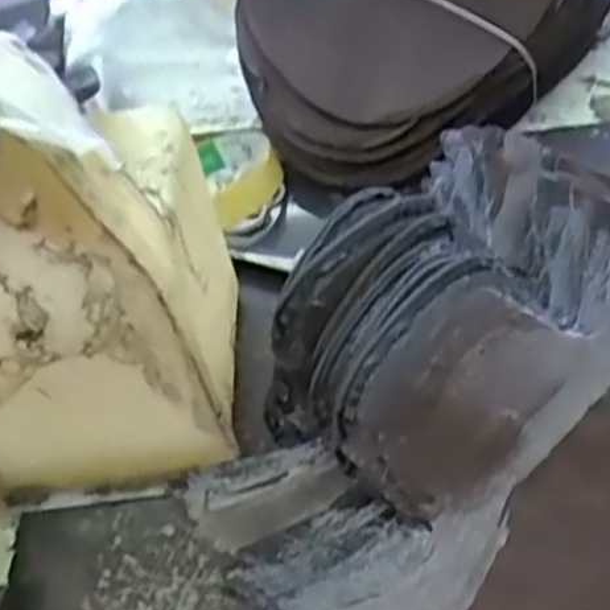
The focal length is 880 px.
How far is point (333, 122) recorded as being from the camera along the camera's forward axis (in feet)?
1.601

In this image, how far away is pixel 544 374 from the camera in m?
0.295

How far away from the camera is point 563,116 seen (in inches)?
21.03

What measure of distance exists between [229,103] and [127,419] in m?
0.295

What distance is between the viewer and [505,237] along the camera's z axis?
0.351 meters

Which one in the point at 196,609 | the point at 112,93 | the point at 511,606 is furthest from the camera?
the point at 112,93

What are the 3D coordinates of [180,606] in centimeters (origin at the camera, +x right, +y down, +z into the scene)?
(-5.1, 12.4, 36.6)

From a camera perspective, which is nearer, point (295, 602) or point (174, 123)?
point (295, 602)

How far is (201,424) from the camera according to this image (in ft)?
1.213

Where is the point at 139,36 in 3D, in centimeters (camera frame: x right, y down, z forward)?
(-10.1, -16.5, 56.4)

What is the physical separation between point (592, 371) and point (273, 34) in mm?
317

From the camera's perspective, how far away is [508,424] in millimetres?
290

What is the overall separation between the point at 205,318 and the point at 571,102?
0.295 m

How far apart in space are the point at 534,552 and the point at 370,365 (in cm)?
8.1

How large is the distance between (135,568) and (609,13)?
1.512 ft

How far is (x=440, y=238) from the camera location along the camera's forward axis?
315 millimetres

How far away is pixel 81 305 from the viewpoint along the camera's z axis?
316 millimetres

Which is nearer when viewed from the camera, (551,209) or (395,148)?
(551,209)

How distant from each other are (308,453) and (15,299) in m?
0.114

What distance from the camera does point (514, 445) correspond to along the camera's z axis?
28.9 cm

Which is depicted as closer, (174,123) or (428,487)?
(428,487)

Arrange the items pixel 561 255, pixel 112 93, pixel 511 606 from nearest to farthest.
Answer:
pixel 511 606, pixel 561 255, pixel 112 93

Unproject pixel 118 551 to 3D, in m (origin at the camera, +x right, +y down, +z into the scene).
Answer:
(-0.080, 0.106, 0.386)
